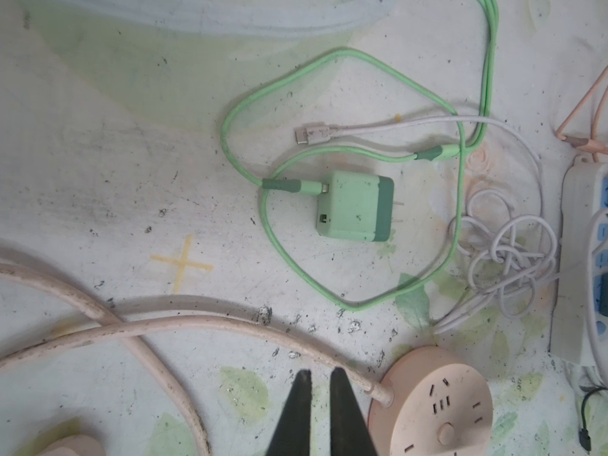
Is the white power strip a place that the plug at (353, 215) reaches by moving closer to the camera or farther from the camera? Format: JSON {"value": "farther"}
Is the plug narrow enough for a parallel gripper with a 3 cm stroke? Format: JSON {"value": false}
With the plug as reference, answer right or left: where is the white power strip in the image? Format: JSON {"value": "right"}
